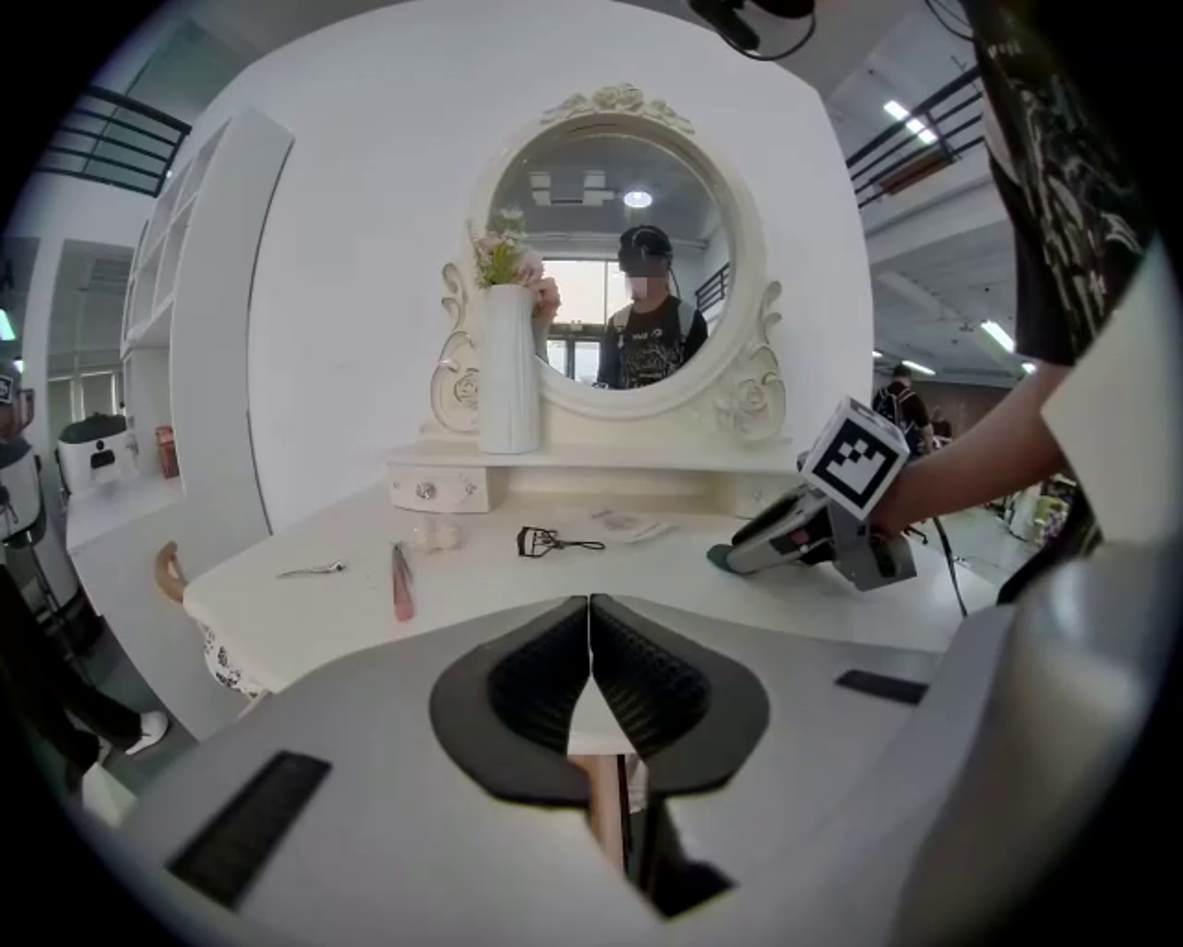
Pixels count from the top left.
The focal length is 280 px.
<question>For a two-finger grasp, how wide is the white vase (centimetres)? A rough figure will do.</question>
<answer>8</answer>
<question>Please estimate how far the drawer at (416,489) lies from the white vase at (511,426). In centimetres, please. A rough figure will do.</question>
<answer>17</answer>
